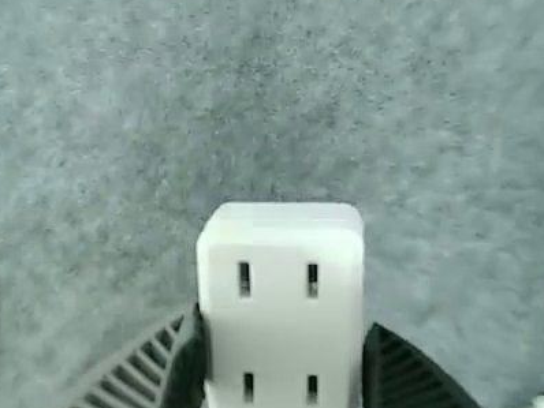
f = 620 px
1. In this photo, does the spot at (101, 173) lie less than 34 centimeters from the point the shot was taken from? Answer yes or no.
Yes
